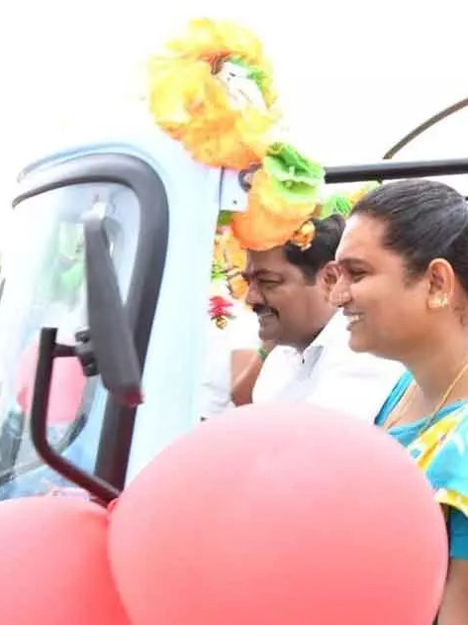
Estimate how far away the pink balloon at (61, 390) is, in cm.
148.9
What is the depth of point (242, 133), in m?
1.461
